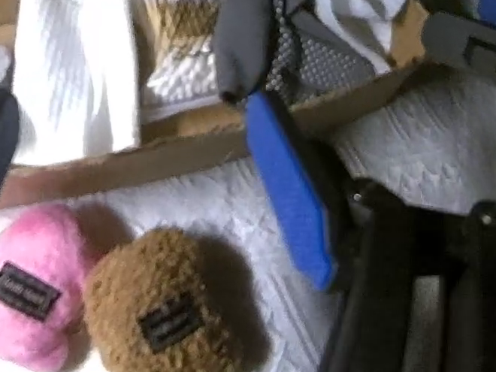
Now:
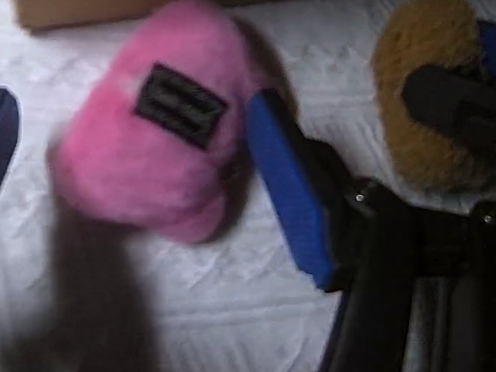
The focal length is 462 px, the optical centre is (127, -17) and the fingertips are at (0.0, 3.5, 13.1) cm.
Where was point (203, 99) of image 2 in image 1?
[41, 288]
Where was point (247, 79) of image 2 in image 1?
[79, 274]
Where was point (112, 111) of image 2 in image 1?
out of view
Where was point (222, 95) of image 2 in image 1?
[56, 286]
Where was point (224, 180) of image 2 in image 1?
[67, 336]
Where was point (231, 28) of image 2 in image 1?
[72, 233]
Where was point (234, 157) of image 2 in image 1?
[73, 322]
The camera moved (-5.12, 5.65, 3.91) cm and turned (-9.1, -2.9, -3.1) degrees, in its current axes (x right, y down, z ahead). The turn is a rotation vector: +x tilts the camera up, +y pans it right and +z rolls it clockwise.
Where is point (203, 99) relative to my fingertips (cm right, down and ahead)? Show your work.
Same point in image 1: (41, 288)
Lens distortion: too large to triangulate
Depth ~ 12.2 cm
Right of the camera ~ 2.1 cm
Down from the camera ~ 3.2 cm
From the fingertips = (right, down, depth) - fingertips = (2.1, 3.2, 12.2) - (0.0, 3.5, 13.1) = (2.1, -0.3, -0.9) cm
Between the fingers? maybe
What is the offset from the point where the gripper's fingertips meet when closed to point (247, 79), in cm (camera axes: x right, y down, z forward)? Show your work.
Same point in image 1: (79, 274)
Lens distortion: too large to triangulate
Depth ~ 12.9 cm
Right of the camera ~ 3.5 cm
Down from the camera ~ 2.8 cm
From the fingertips = (right, down, depth) - fingertips = (3.5, 2.8, 12.9) - (0.0, 3.5, 13.1) = (3.5, -0.7, -0.2) cm
Between the fingers? maybe
